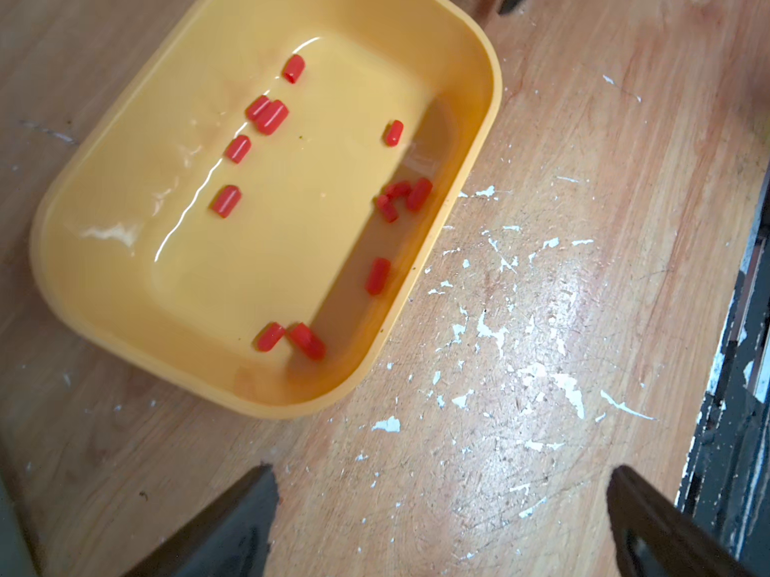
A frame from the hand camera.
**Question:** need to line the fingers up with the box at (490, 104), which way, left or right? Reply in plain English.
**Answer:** To center on the box at (490, 104), the arm must translate right.

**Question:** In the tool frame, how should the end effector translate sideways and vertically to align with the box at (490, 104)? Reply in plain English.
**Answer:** The in-plane displacement from the gripper axis to the box at (490, 104) amounts to 1.3 in to the right and 3.6 in up.

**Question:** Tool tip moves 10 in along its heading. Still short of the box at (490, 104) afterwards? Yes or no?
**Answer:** No.

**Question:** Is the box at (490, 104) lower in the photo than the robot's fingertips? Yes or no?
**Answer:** No.

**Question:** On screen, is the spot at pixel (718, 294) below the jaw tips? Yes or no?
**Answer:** No.

